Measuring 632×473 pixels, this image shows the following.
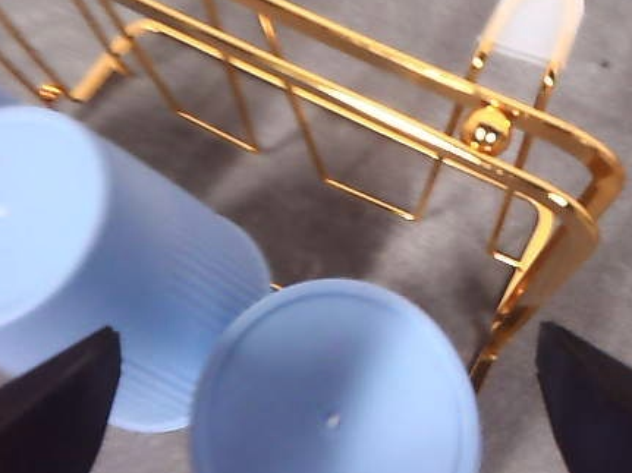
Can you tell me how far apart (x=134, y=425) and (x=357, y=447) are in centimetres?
11.6

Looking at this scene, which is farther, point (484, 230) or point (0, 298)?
point (484, 230)

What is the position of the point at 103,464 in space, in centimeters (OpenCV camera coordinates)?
(-8.7, 9.4, 28.3)

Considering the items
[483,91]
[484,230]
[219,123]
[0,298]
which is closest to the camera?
[483,91]

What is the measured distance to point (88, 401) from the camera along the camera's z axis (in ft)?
0.36

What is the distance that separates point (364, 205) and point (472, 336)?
7.3 centimetres

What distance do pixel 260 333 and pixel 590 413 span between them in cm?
6.6

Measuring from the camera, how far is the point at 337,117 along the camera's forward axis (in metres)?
0.31

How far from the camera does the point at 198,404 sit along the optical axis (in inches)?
5.41

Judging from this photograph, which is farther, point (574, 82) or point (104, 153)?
point (574, 82)

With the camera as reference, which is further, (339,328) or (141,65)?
(141,65)

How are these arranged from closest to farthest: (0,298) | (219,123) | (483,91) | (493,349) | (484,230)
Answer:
(483,91) < (0,298) < (493,349) < (484,230) < (219,123)

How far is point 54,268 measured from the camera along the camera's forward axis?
0.489 feet

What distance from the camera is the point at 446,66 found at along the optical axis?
312mm

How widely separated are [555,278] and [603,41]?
0.20 meters

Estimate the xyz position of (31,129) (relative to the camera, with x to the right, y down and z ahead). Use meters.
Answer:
(-0.069, -0.026, 0.161)

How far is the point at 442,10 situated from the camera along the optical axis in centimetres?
32.1

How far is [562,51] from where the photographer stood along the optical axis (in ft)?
0.45

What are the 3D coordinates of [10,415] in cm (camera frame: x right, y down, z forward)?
(-4.1, 2.4, 9.1)

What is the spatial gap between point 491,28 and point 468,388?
7.7 cm

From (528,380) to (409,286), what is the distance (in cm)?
6.0

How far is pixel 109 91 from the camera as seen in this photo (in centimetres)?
33.6

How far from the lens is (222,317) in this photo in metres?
0.21
